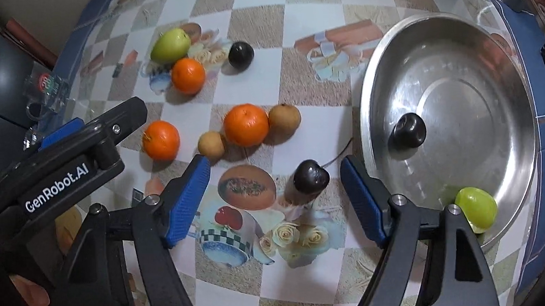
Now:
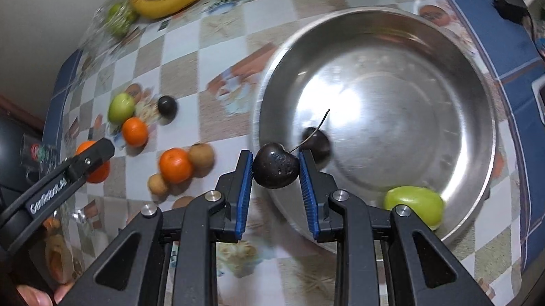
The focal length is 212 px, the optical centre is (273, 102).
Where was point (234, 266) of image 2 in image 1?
[291, 254]
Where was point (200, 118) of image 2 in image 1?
[283, 76]
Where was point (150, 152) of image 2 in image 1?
[204, 103]
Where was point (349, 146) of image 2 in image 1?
[433, 140]
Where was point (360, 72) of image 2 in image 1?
[447, 75]
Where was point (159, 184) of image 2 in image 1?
[218, 144]
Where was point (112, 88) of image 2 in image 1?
[158, 24]
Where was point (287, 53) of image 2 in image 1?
[397, 36]
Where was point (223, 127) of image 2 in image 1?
[312, 92]
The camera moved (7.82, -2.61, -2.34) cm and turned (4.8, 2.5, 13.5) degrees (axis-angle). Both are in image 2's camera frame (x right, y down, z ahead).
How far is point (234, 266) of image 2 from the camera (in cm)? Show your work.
Same point in image 1: (291, 254)
Lens distortion: too large to triangulate
Estimated depth ≈ 15.8 cm
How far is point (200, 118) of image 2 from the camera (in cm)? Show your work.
Same point in image 1: (283, 76)
Lens distortion: small
With the camera's turn undone = (283, 76) rotated by (-4.8, -2.5, -13.5) degrees = (270, 93)
Parallax in x = 270 - 200 = 70 px
Pixels from centre = 270 - 273 = -3 px
Depth = (focal length * move right - pixels from centre * move ahead) / parallax = (212 * 7.82 - (-3) * (-2.34)) / 70 = (1657.84 - 7.02) / 70 = 1650.82 / 70 = 23.6 cm
